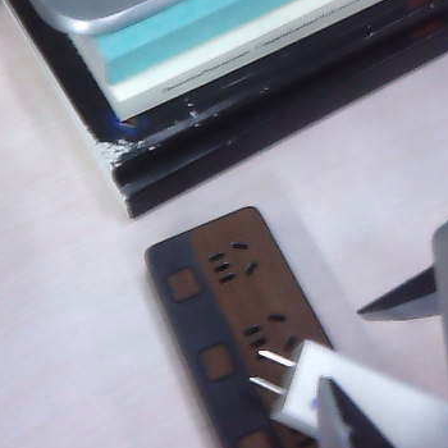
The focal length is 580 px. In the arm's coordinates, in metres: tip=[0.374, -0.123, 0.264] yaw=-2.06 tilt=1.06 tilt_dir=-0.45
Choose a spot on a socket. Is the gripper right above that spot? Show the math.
Socket: pixel (233, 300)
Where the gripper would land: below the picture
Offset right in the picture ~ 0.020 m
Offset up in the picture ~ 0.075 m
Picture right, in the arm's axes = (cos(yaw), sin(yaw)) = (cos(-2.06), sin(-2.06)) = (-0.470, -0.883)
Picture up, in the arm's axes = (-sin(yaw), cos(yaw)) = (0.883, -0.470)
Move = offset right * picture right + offset up * picture up = 0.020 * (-0.470, -0.883) + 0.075 * (0.883, -0.470) = (0.057, -0.053) m
Target = tip + move = (0.374, -0.123) + (0.057, -0.053) = (0.431, -0.176) m
Distance to move = sqrt(0.057**2 + (-0.053)**2) = 0.078 m
Lined up (within 0.02 m)? 0.078 >= 0.02, so no
